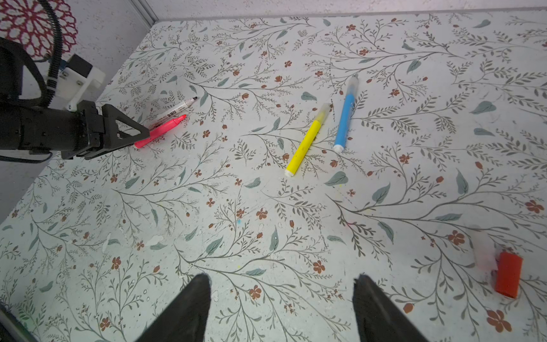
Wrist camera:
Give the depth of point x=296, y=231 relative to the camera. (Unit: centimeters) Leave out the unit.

29.9

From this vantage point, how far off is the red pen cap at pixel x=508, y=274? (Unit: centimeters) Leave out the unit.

20.6

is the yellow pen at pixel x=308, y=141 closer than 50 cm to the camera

yes

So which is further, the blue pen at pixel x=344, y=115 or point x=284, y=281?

blue pen at pixel x=344, y=115

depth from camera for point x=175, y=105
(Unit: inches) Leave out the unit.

18.1

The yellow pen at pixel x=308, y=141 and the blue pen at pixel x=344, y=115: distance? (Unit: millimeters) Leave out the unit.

70

